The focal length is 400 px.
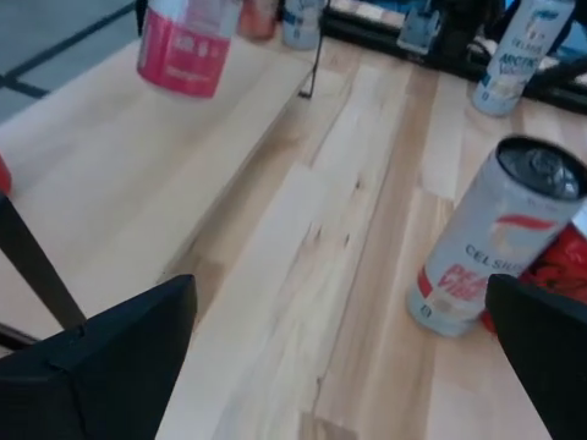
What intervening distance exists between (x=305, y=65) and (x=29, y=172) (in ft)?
1.028

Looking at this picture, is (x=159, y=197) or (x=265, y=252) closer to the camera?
(x=159, y=197)

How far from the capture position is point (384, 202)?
407 millimetres

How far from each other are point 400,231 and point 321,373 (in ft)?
0.540

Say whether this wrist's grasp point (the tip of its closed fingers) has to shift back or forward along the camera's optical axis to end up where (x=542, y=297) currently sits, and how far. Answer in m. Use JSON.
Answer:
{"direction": "back", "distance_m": 0.023}

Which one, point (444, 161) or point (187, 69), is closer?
point (187, 69)

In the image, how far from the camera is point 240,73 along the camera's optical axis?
44.4 cm

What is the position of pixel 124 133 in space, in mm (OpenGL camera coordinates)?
(-149, 76, -352)

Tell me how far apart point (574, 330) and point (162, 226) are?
10.45 inches

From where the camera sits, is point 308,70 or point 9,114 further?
point 9,114

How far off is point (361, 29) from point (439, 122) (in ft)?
0.788

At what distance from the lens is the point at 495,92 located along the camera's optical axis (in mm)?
533

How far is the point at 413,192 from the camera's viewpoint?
424mm

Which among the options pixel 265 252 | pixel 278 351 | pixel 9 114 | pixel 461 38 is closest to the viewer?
pixel 278 351

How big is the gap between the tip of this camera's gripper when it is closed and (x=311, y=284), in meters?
0.223

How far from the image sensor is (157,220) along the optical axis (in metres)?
0.295

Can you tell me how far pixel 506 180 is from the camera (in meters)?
0.208

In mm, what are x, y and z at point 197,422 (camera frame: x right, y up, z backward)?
(-60, -128, -249)

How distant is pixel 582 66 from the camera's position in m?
0.562

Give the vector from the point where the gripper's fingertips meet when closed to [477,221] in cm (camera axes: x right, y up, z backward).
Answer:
(9.6, 1.9, -12.2)

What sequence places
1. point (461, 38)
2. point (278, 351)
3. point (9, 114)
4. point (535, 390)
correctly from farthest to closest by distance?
point (9, 114)
point (461, 38)
point (278, 351)
point (535, 390)

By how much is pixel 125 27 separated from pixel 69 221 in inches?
96.06

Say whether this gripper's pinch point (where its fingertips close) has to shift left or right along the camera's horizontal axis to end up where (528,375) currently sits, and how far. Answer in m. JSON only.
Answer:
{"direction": "right", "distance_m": 0.041}

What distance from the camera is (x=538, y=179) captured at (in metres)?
0.207

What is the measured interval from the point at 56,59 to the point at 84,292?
2.171m

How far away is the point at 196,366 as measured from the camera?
0.273 m

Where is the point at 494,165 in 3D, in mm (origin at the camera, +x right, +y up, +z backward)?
(112, 30, -217)
